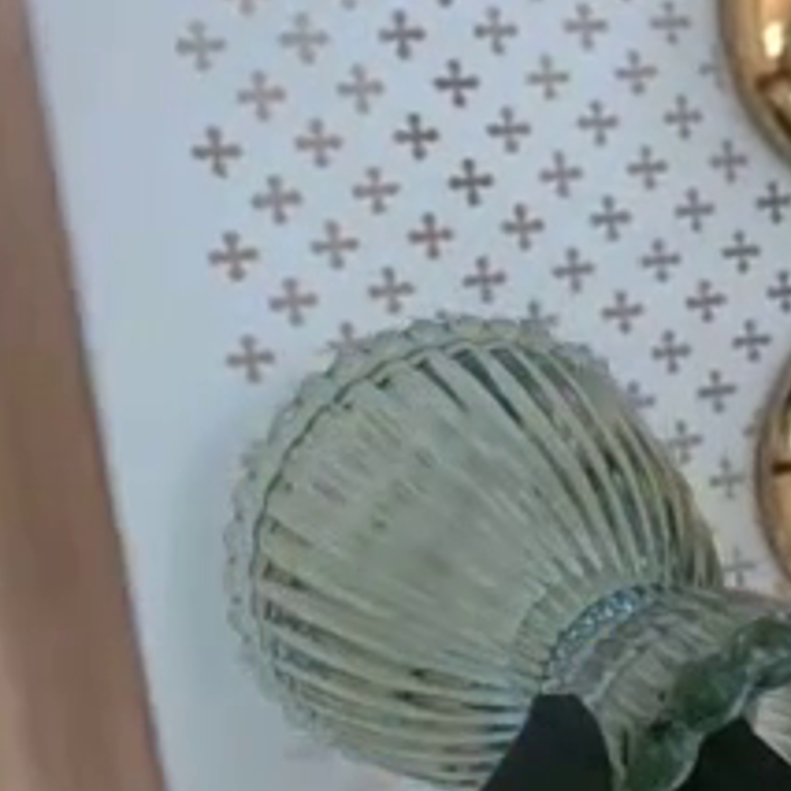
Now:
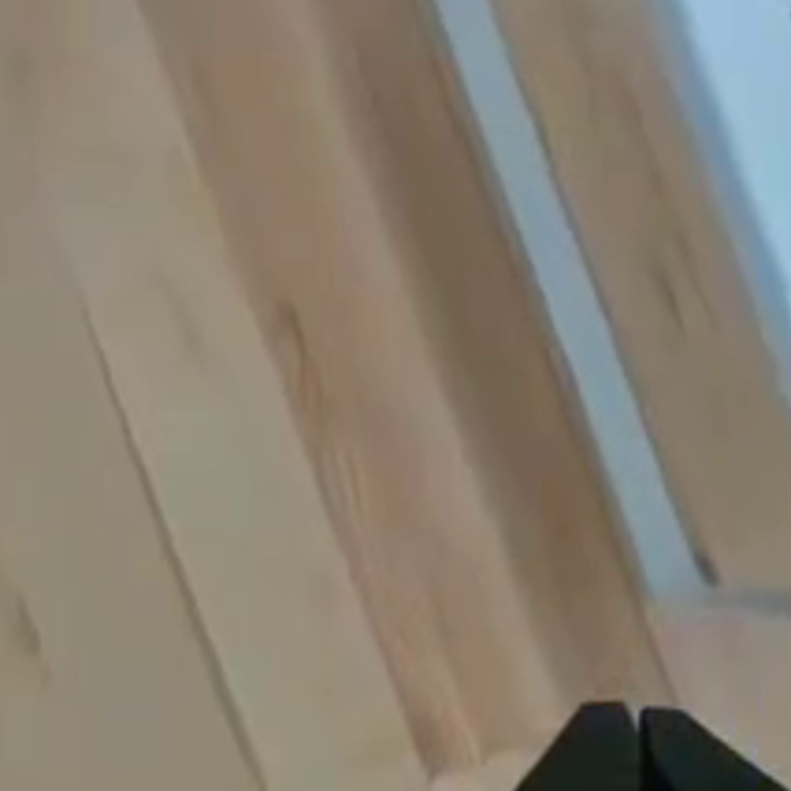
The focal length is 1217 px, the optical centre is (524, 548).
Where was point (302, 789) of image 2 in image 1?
out of view
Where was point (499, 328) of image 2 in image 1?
[64, 481]
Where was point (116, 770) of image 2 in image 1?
out of view
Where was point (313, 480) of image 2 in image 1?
out of view
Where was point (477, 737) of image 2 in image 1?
out of view
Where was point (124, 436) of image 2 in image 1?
out of view
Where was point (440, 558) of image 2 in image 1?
out of view
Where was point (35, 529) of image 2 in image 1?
out of view
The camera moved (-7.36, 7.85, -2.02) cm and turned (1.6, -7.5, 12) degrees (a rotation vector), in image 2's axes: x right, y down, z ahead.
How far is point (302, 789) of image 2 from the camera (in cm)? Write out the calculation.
In image 1: out of view, so can't triangulate
Depth by eye ≈ 34.8 cm
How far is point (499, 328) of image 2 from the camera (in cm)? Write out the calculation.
In image 1: (64, 481)
Lens distortion: small
Without the rotation = (64, 481) rotated by (-1.6, 7.5, -12) degrees = (237, 594)
Disparity in y = 594 - 328 = 266 px
Pixels from centre = 594 - 548 = 46 px
Depth = (focal length × move down - pixels from centre × move ahead) / disparity = (1217 × 7.85 - 46 × (-2.02)) / 266 = (9553.45 - (-92.92)) / 266 = 9646.37 / 266 = 36.3 cm
